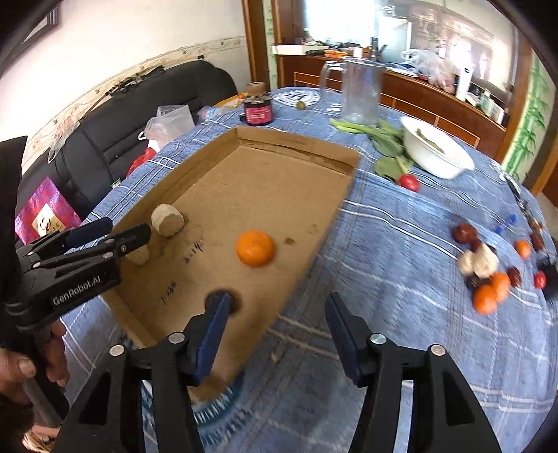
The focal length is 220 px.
camera depth of the surface at column 286, row 408 - 12.7 cm
estimated depth of the surface at column 364, row 237 - 21.4 cm
straight-line distance the surface at column 212, row 309 to the surface at column 364, row 237 - 17.5 cm
